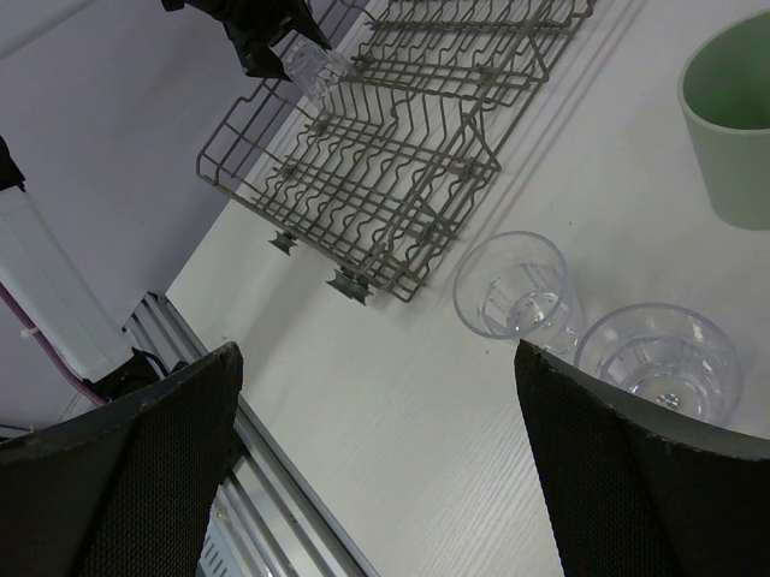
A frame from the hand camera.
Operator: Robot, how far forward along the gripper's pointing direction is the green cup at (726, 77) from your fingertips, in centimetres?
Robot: 20.9 cm
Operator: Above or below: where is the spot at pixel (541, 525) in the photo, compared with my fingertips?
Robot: below
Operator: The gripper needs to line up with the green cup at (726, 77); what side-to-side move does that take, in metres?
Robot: 0.219 m to the right
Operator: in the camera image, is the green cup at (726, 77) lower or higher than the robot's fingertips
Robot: higher
